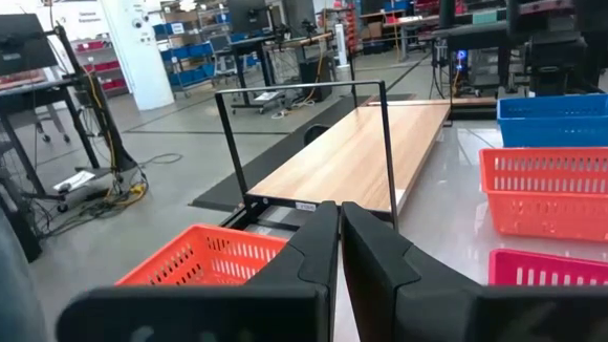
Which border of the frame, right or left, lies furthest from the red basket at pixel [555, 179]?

Left

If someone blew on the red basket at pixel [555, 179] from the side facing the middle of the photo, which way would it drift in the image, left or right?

Right

